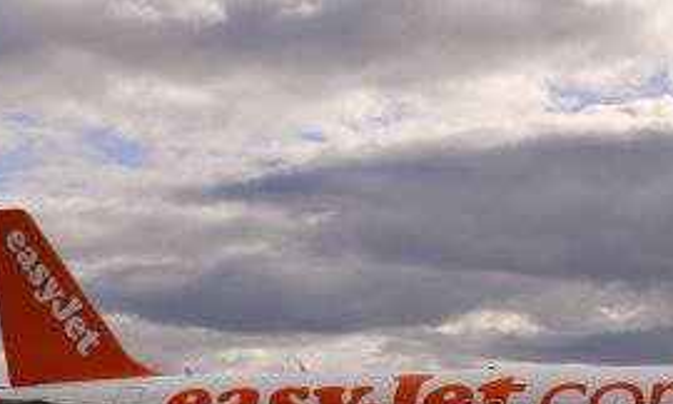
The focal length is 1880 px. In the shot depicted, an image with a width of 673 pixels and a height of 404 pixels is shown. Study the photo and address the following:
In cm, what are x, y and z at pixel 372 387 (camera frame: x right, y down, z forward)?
(87, 447, 4506)

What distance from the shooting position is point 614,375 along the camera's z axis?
136 feet

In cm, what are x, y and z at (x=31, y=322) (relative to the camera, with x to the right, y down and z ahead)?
(-826, 327, 5063)

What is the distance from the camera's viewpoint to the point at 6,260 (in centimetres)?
5091

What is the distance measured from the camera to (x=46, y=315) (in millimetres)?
50484

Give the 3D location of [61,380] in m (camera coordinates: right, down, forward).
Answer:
(-7.41, 4.79, 50.30)

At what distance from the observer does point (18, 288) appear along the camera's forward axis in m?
50.6

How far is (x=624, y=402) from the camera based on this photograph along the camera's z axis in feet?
133

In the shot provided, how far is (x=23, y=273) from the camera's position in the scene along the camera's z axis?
50679 millimetres

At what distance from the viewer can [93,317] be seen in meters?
50.6

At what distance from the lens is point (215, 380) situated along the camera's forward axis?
47.9 m

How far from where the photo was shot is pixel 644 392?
4052 cm
